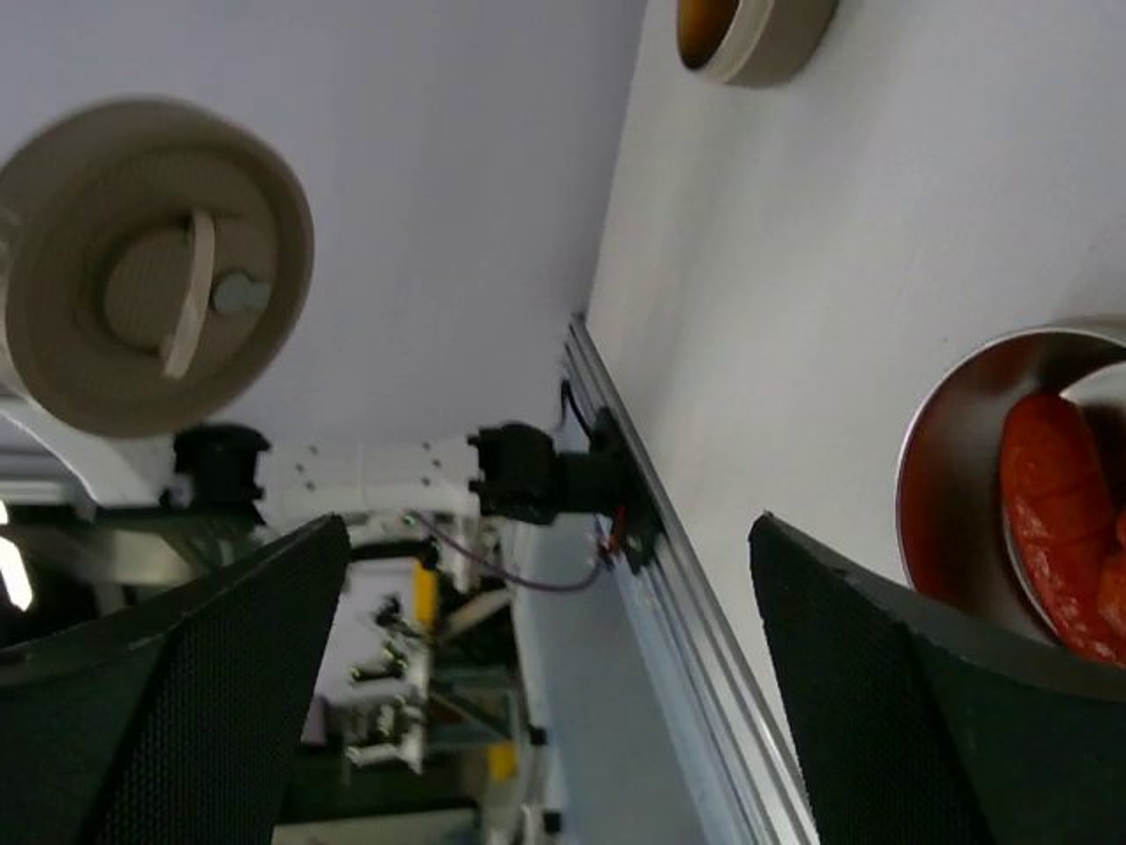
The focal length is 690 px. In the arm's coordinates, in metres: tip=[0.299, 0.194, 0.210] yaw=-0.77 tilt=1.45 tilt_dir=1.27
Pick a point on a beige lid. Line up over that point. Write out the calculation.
Beige lid: pixel (159, 227)
Spot straight below the gripper: (1109, 536)
Gap right in the picture ~ -0.082 m
Gap up in the picture ~ 0.096 m
Picture right, in the arm's axes = (cos(yaw), sin(yaw)) = (cos(-0.77), sin(-0.77)) = (0.718, -0.696)
Picture up, in the arm's axes = (-sin(yaw), cos(yaw)) = (0.696, 0.718)
Move = gap right * picture right + gap up * picture up = -0.082 * (0.718, -0.696) + 0.096 * (0.696, 0.718) = (0.008, 0.126) m
New position = tip + move = (0.299, 0.194) + (0.008, 0.126) = (0.307, 0.320) m
Length of the move = sqrt(0.008**2 + 0.126**2) = 0.126 m
Lined up before the move (within 0.02 m)? 0.126 >= 0.02, so no
